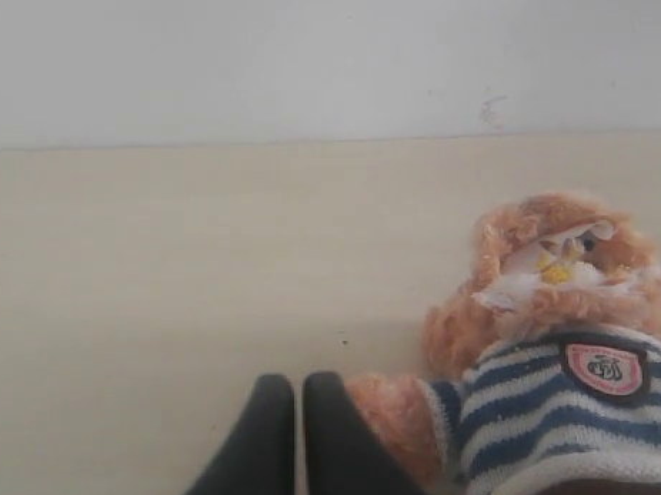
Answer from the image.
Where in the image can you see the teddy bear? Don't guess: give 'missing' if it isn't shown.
(584, 417)
